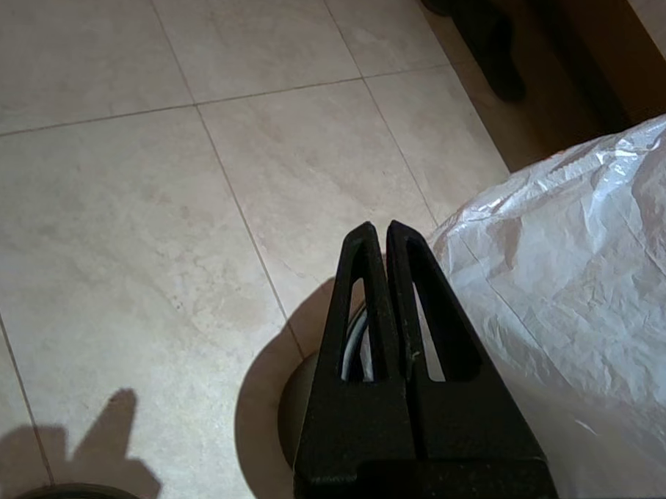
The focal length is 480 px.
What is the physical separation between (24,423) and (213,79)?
53.0 cm

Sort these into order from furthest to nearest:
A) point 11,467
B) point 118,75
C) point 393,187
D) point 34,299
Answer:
point 393,187, point 118,75, point 34,299, point 11,467

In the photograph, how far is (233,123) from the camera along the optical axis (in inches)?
29.05

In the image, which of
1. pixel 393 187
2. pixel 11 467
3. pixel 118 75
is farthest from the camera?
pixel 393 187

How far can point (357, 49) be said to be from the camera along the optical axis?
0.886 metres

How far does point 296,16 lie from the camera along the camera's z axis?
863 millimetres

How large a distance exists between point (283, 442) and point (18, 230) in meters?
0.407

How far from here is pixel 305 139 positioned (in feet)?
2.539

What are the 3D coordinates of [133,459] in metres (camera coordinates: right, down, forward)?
(-0.224, 0.234, 0.533)

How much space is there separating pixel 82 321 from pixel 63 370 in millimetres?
58

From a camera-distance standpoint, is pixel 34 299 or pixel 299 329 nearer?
pixel 34 299

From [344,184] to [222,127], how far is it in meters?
0.204

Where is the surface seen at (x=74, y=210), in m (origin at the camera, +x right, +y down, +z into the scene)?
(-0.326, -0.048, 0.608)

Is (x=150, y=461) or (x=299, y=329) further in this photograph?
(x=299, y=329)

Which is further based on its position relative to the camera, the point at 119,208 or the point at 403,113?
the point at 403,113

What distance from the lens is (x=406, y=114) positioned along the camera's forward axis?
34.24 inches

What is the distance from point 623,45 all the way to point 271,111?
52.3 centimetres

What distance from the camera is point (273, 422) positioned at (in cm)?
59.8

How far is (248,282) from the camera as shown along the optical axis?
65.4cm

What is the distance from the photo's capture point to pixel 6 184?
1.938 ft

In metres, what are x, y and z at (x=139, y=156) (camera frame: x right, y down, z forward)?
(-0.266, -0.127, 0.665)

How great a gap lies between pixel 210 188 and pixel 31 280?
9.76 inches

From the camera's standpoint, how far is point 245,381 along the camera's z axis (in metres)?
0.606
